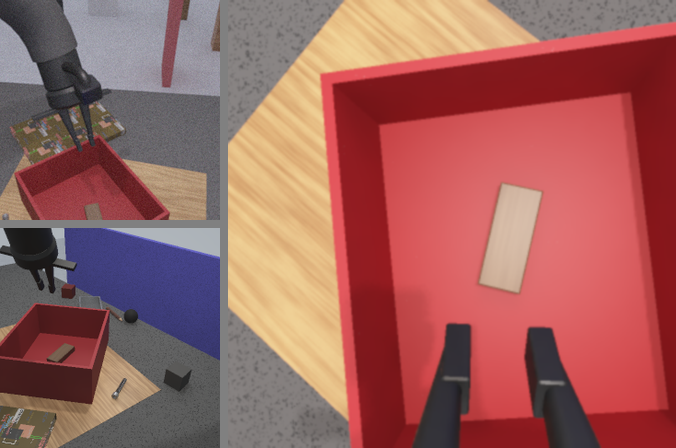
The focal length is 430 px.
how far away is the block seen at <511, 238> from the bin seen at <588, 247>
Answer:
0.05 meters.
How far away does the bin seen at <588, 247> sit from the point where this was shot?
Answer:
0.28 meters.
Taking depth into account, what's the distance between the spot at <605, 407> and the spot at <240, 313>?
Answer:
0.26 meters.
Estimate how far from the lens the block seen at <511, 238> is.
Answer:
0.28 meters.
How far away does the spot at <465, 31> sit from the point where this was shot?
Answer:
0.30 meters.
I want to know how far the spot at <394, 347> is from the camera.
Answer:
0.28 meters.
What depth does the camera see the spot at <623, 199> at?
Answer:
0.28 meters.
